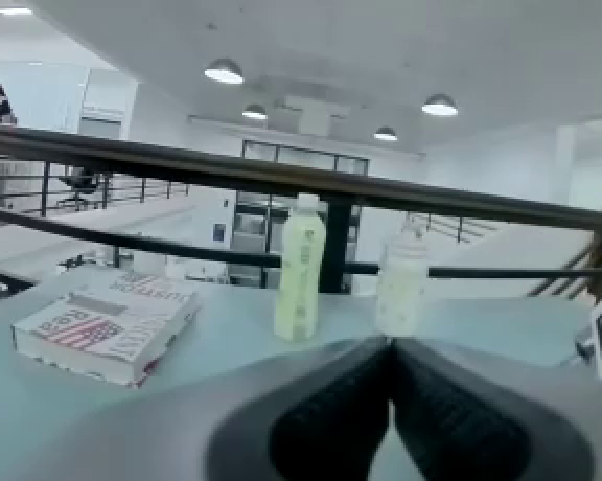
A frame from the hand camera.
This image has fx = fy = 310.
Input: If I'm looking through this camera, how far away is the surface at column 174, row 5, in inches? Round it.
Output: 150 in from the camera.
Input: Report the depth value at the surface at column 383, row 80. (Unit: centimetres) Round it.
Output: It's roughly 530 cm from the lens.
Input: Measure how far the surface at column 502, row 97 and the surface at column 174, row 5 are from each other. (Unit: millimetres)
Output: I'd say 5262 mm.
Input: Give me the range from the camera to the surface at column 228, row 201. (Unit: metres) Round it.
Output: 7.65 m from the camera.
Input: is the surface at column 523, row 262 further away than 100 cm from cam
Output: Yes
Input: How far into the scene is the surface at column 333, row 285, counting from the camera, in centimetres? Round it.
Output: It's 81 cm away.
